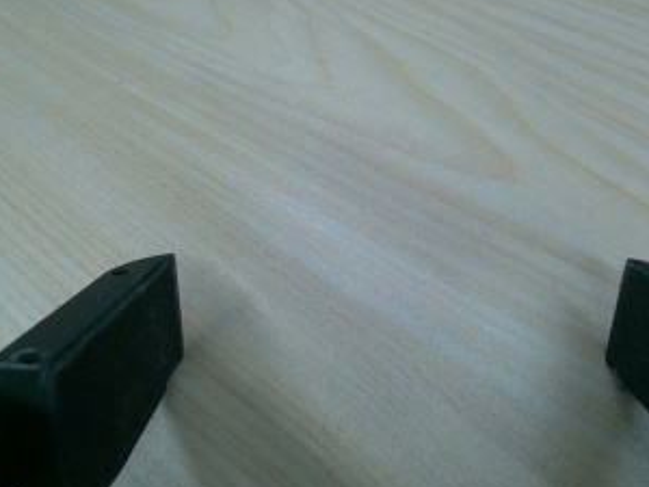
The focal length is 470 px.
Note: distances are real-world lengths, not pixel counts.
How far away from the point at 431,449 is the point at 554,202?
6.6 centimetres

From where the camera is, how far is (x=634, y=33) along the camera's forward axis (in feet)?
0.46

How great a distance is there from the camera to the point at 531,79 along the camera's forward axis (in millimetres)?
133

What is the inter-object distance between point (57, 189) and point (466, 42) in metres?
0.12

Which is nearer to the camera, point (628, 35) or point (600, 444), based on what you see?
point (600, 444)

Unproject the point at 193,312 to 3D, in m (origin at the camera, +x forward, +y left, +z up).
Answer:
(0.106, 0.029, -0.015)

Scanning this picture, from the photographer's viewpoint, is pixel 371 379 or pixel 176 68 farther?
pixel 176 68

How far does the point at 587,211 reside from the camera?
112 mm

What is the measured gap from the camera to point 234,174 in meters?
0.12

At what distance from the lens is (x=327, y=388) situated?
97 millimetres

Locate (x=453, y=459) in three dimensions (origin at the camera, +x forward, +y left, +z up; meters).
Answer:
(0.090, -0.025, -0.042)

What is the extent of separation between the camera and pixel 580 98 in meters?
0.13

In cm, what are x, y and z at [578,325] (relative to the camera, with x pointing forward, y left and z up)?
(10.0, -5.6, -1.8)

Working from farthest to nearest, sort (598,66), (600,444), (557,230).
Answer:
(598,66) > (557,230) > (600,444)

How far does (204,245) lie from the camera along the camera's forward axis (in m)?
0.11

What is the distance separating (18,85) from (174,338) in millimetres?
104

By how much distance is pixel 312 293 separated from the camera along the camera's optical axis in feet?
0.35

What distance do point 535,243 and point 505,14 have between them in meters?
0.08

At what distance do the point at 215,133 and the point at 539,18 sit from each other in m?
0.11

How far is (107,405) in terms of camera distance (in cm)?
6.4

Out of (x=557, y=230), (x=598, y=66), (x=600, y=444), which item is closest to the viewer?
(x=600, y=444)

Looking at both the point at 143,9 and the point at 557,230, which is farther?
the point at 143,9
